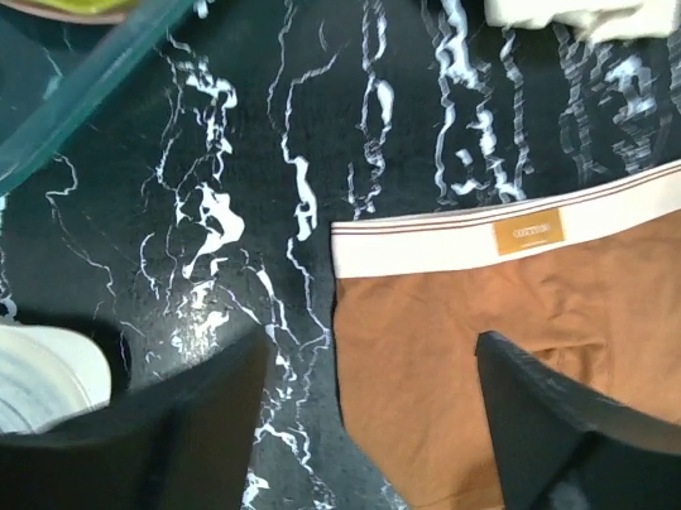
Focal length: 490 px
Operator: What direction, left or right, puts the gripper in line with the waistband at 490,235?
Robot: right
Operator: From fingertips to the underwear at 631,282, what's the distance in centimeters? Digits only.
Robot: 27.5
Operator: Question for the scene: gripper goes 30 centimetres ahead in its facing direction — is the waistband at 490,235 still beyond it? Return a boolean.
Robot: false
